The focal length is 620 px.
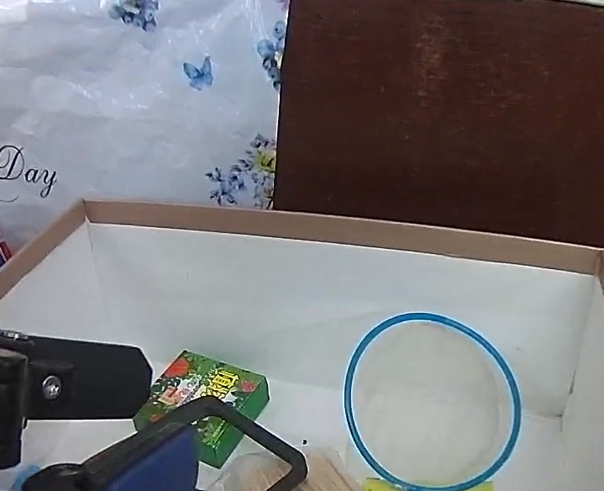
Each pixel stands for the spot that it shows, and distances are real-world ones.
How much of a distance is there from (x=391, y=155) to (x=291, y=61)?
0.078m

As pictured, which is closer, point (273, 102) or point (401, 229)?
point (401, 229)

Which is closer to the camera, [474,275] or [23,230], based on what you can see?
[474,275]

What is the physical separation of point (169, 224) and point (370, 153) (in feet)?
0.399

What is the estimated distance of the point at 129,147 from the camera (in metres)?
0.381

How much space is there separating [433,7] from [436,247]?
0.129 m

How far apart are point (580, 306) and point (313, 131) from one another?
7.01 inches

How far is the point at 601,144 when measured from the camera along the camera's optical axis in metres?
0.327

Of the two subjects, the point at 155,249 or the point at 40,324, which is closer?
the point at 40,324

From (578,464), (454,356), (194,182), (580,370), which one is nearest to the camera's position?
(578,464)

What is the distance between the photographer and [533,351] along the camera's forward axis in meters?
0.329

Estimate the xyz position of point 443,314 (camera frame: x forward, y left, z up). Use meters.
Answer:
(0.335, -0.077, -0.038)

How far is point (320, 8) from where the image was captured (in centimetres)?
32.8

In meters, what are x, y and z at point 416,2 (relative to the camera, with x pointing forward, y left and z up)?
(0.316, -0.057, 0.131)

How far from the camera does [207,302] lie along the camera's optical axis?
0.374 meters

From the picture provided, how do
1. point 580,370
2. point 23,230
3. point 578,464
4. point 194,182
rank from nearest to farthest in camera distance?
point 578,464 → point 580,370 → point 194,182 → point 23,230

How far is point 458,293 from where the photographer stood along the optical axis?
325 millimetres

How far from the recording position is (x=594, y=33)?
302 millimetres

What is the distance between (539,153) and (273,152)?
15.4 centimetres

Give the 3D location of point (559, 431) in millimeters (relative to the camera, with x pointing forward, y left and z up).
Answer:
(336, -150, -110)

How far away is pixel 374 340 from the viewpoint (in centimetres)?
35.6

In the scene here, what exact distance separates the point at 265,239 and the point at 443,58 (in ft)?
0.453

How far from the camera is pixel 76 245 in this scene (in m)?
0.360
